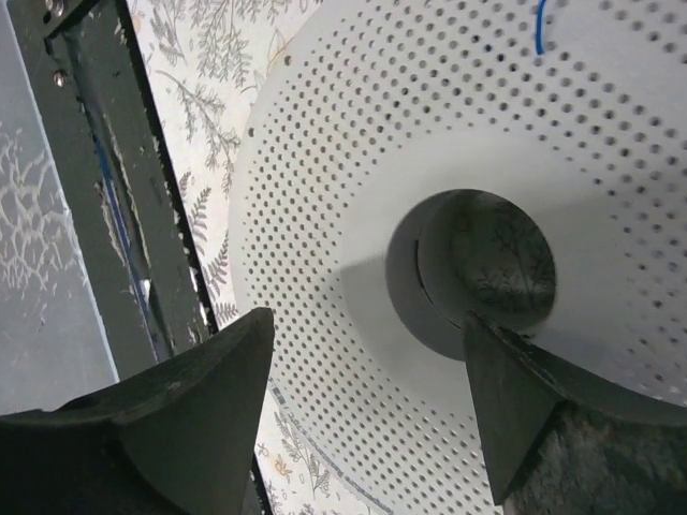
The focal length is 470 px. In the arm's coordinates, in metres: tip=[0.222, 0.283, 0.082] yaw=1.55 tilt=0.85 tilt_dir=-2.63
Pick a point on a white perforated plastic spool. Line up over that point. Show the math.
White perforated plastic spool: at (642, 133)
Going straight down, the gripper lands at: (385, 311)
Error right in the image ≈ 0.073 m
Error up in the image ≈ 0.056 m
Image right, in the arm's axes = (cos(yaw), sin(yaw)) = (cos(1.55), sin(1.55)) = (0.021, 1.000)
Image up, in the arm's axes = (-sin(yaw), cos(yaw)) = (-1.000, 0.021)
Move = error right * image right + error up * image up = 0.073 * (0.021, 1.000) + 0.056 * (-1.000, 0.021) = (-0.054, 0.074) m
Target = tip + move = (0.222, 0.283) + (-0.054, 0.074) = (0.168, 0.357) m
Length of the move = sqrt((-0.054)^2 + 0.074^2) = 0.092 m
Lined up before the move (within 0.02 m)? 0.092 >= 0.02, so no
